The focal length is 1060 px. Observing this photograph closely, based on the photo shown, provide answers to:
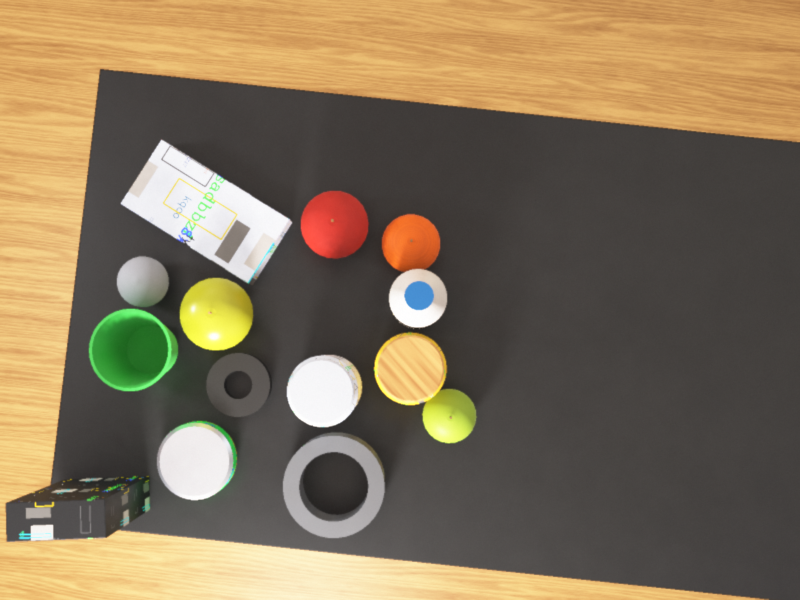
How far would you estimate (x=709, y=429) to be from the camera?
1.215 metres

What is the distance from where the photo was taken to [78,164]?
1980mm

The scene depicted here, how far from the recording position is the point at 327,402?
3.551ft

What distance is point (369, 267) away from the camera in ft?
4.012

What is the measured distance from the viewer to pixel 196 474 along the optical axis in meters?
1.178

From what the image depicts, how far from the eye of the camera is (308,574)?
194.7cm

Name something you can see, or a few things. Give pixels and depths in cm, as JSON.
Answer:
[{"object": "bottle", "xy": [417, 298], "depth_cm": 107.1}, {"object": "ball", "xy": [142, 281], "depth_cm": 116.6}]

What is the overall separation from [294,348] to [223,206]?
0.591 feet

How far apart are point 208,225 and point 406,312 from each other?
0.258m

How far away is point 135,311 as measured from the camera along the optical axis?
1123mm

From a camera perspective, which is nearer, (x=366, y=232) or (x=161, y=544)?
(x=366, y=232)

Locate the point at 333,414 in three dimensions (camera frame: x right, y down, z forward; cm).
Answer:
(-6.8, 11.7, 108.2)

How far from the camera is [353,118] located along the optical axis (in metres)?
1.230

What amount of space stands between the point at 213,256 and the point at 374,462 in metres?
0.291

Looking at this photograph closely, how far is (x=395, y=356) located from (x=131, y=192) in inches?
13.95

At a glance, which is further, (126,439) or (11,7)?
(11,7)

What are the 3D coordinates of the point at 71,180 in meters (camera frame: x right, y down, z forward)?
(-0.612, -0.223, 1.978)
